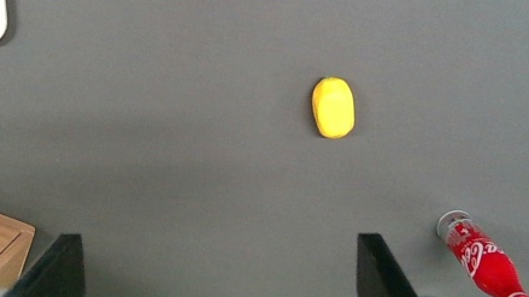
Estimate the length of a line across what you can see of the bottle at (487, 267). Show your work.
Real span ≈ 4.8 cm
Edges: (472, 279), (505, 255)
Span in pixels = √((505 − 472)² + (279 − 255)²) = 41 px
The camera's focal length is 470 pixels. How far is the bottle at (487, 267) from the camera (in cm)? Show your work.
Depth = focal length × real span ÷ span in pixels = 470 × 4.8 ÷ 41 = 55.0 cm
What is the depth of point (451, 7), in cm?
59.6
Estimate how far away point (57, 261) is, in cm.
12.2
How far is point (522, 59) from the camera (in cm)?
61.0
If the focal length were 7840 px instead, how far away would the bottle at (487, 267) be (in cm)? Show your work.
Depth = focal length × real span ÷ span in pixels = 7840 × 4.8 ÷ 41 = 917.9 cm
